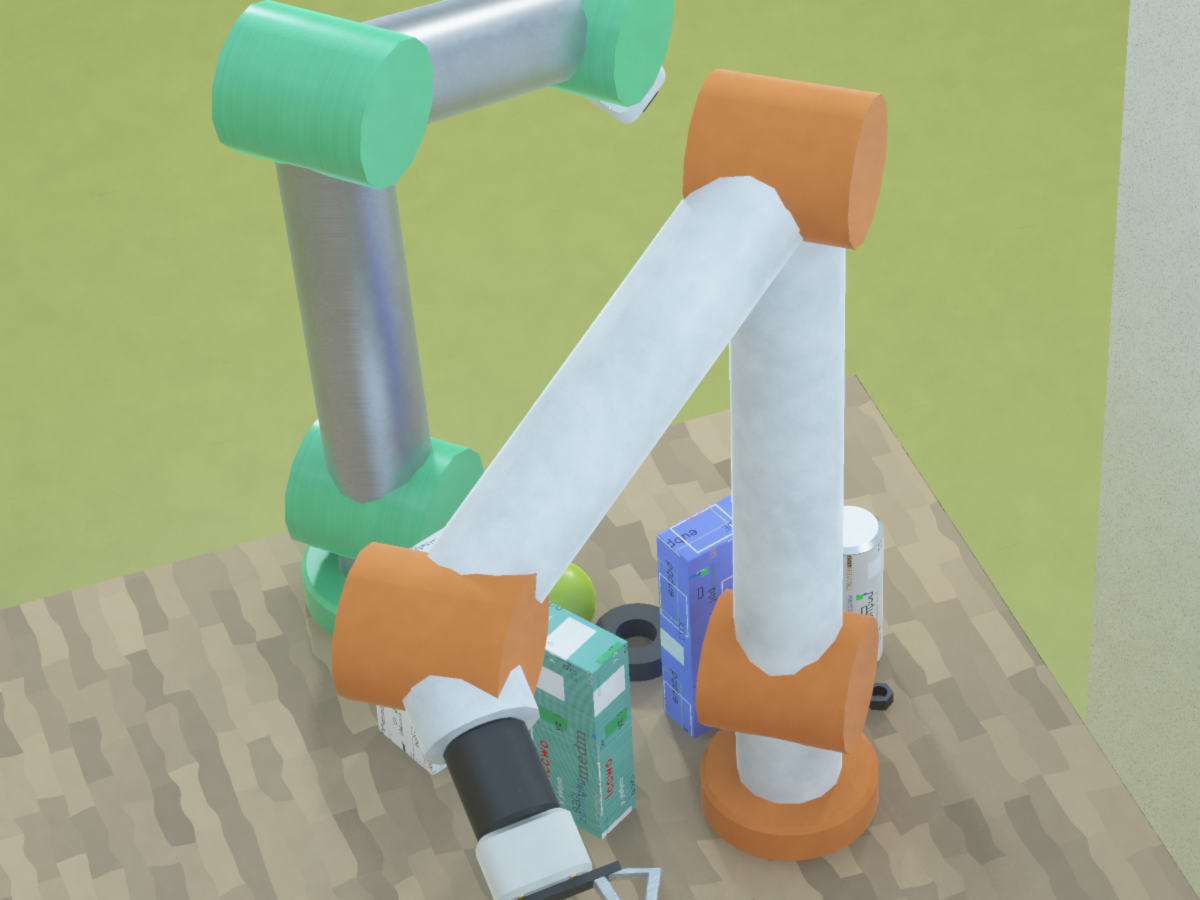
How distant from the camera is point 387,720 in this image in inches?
114.32

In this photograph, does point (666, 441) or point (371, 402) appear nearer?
point (371, 402)

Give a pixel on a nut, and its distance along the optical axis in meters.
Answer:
(883, 701), 2.913 meters

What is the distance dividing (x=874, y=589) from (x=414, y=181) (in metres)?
1.99

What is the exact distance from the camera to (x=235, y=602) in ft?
9.96

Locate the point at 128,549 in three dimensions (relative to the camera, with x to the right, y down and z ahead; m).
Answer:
(-0.528, 0.111, 4.304)

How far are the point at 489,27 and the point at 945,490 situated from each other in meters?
1.64

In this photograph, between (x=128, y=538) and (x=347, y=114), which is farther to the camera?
(x=128, y=538)

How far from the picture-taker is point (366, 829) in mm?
2849

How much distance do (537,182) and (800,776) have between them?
208.3 cm

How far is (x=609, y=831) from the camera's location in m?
2.84

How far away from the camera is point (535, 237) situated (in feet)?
15.40

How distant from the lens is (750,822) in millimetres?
2792

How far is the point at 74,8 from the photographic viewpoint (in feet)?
16.73

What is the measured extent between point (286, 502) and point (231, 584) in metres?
0.13

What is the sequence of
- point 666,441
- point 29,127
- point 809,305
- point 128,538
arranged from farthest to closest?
1. point 29,127
2. point 128,538
3. point 666,441
4. point 809,305

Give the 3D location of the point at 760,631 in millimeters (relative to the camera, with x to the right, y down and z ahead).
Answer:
(113, 127, 2698)

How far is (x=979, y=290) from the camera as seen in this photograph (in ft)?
15.04
